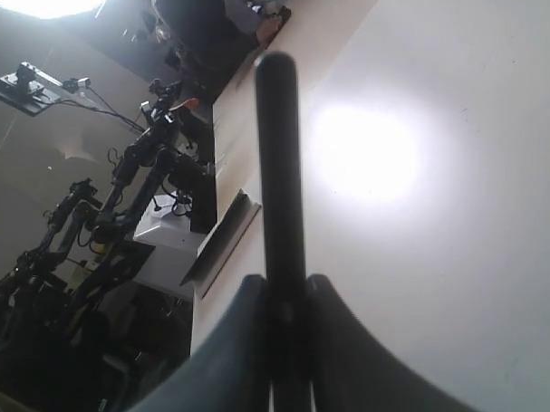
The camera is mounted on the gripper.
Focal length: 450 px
<question>quick q: the spot at pixel (251, 336) farther from cam than the spot at pixel (240, 200)?
A: Yes
B: No</question>
<answer>B: No</answer>
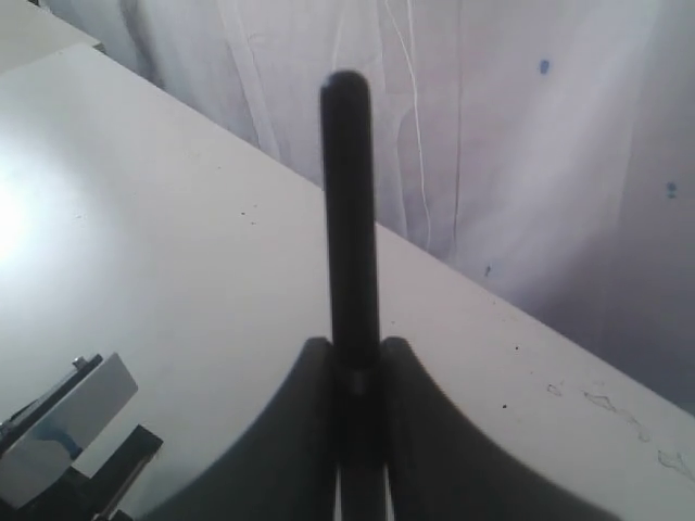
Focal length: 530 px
<question>quick q: the spot at pixel (249, 318) farther from cam than the spot at pixel (192, 255)?
A: Yes
B: No</question>
<answer>B: No</answer>
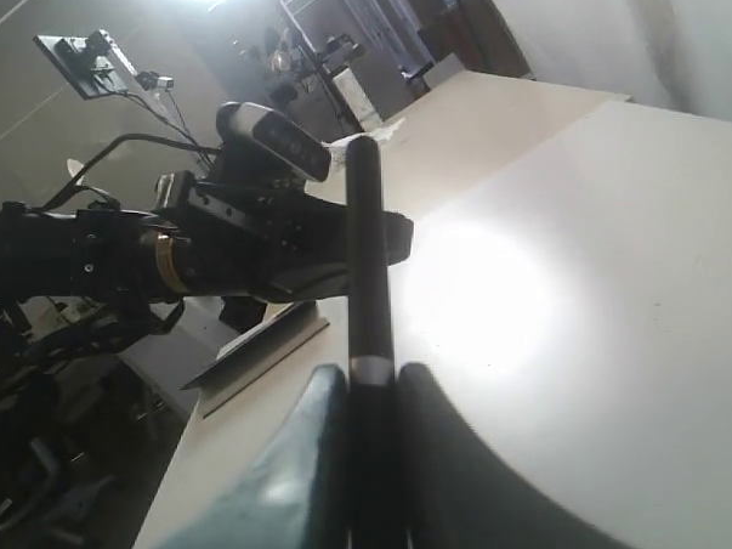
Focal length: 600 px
<question>quick q: the spot at pixel (27, 88) farther from cam than the spot at pixel (554, 78)?
A: No
B: Yes</question>
<answer>B: Yes</answer>
